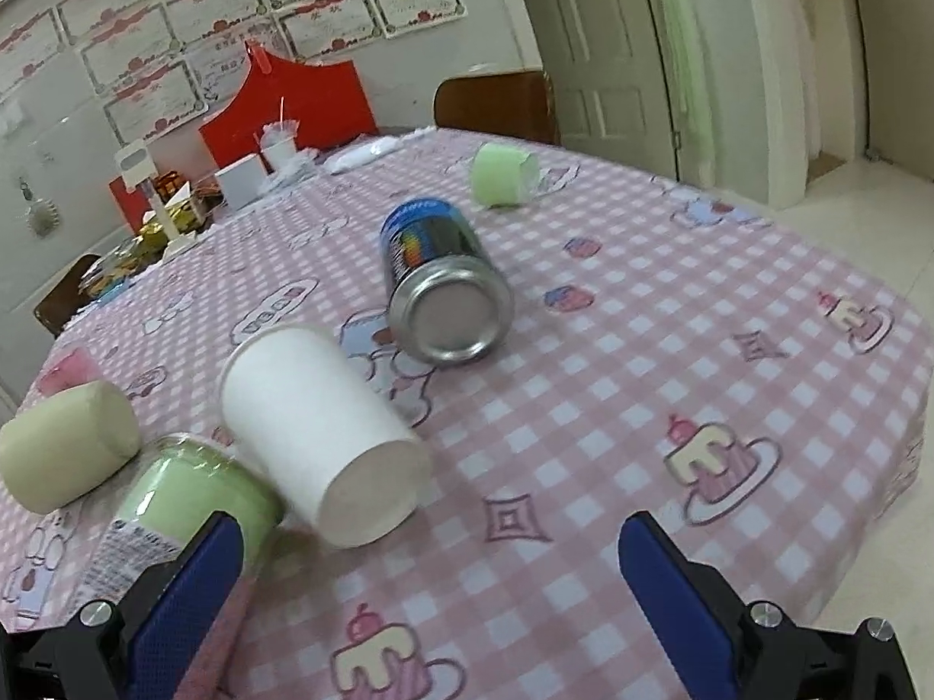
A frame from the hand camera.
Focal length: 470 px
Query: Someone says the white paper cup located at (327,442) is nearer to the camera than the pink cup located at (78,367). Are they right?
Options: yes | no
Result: yes
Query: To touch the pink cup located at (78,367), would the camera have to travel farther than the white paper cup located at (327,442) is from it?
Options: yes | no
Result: yes
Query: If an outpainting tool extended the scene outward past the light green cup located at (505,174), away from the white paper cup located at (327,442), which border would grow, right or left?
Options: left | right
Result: right
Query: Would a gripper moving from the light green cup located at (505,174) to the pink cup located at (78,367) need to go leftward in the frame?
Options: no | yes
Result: yes
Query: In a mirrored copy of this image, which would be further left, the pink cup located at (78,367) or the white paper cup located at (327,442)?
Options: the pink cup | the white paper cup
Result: the white paper cup
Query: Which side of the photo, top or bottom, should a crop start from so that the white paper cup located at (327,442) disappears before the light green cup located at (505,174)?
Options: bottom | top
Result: bottom
